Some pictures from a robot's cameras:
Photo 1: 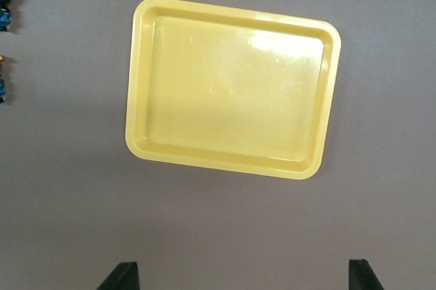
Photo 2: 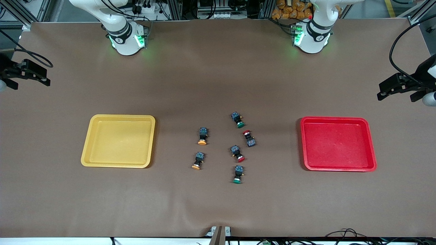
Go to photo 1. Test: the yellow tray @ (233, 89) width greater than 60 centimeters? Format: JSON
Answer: {"result": false}
